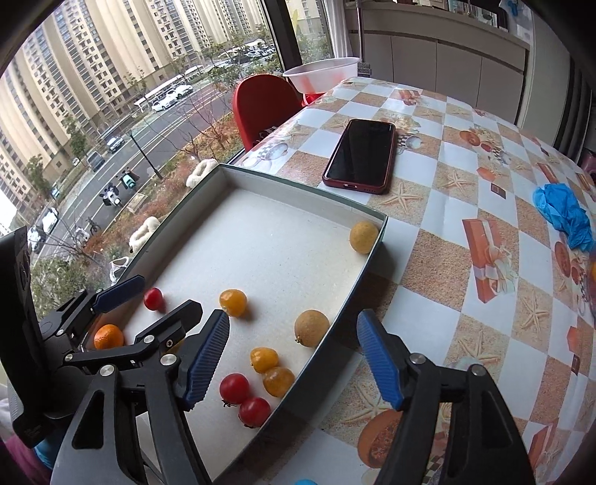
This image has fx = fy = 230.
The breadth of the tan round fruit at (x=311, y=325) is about 2.2 cm.
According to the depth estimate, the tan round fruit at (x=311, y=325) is 15.2 cm from the camera.
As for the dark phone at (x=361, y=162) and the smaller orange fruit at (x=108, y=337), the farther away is the dark phone.
